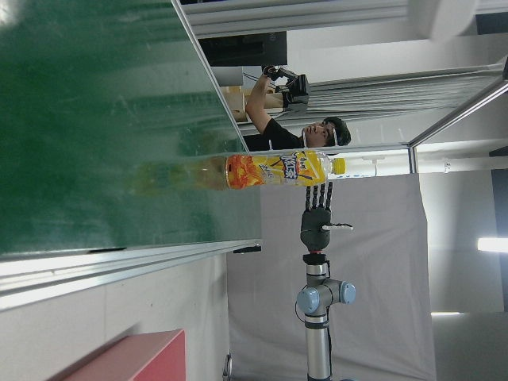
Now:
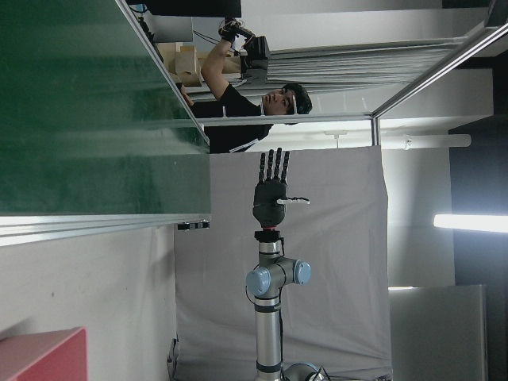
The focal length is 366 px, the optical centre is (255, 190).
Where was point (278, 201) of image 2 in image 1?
[323, 227]
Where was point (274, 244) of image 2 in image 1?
[320, 267]
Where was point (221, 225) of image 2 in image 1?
[270, 248]
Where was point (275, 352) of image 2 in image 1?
[325, 366]
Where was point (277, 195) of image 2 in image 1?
[322, 222]
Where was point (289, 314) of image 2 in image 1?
[335, 334]
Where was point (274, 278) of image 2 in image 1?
[322, 297]
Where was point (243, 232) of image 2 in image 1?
[289, 255]
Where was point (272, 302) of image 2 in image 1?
[321, 320]
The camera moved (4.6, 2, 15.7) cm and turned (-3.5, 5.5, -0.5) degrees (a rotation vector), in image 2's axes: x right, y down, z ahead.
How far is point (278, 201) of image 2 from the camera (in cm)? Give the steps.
Match in image 1: (323, 227)
Lens distortion: small
Corrected for the turn = (323, 227) rotated by (3.5, -5.5, 0.5) degrees = (287, 205)
Parallax in x = 287 - 278 = 9 px, too small to triangulate
Estimated depth ≈ 122.2 cm
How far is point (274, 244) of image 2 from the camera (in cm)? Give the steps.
Match in image 1: (320, 267)
Lens distortion: small
Corrected for the turn = (320, 267) rotated by (3.5, -5.5, 0.5) degrees = (283, 244)
Parallax in x = 283 - 274 = 9 px, too small to triangulate
Estimated depth ≈ 119.8 cm
